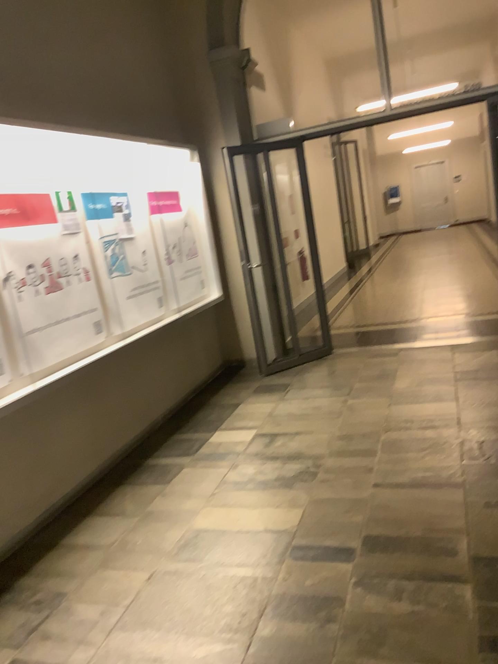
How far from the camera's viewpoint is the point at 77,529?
297cm

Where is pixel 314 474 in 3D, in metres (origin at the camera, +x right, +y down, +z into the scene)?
(0.37, 0.85, 3.14)

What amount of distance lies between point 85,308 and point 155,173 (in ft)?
4.76

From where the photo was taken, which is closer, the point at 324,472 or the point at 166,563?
the point at 166,563

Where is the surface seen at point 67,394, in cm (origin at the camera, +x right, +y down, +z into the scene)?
(-108, 42, 332)

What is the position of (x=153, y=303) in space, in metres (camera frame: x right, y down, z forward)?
(-0.73, -0.16, 4.29)

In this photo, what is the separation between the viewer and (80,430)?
3.46m

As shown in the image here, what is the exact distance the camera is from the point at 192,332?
4.77 m

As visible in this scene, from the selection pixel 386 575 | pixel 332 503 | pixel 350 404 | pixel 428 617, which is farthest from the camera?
pixel 350 404

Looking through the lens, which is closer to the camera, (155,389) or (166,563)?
(166,563)

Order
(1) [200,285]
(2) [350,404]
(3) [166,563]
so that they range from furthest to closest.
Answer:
(1) [200,285] → (2) [350,404] → (3) [166,563]

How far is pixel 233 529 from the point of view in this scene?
2.73 m

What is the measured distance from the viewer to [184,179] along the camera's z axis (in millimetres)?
4836

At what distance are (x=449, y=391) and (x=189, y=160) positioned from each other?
2918 mm

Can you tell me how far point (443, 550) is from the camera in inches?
90.0

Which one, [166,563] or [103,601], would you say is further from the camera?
[166,563]

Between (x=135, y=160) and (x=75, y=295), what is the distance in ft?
4.24

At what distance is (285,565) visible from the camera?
2.37 metres

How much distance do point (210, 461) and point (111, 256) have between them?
1.54 metres

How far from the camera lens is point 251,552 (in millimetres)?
2512

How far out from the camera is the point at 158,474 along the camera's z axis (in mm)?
3482

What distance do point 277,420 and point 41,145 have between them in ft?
7.81

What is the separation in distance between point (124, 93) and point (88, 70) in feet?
1.28
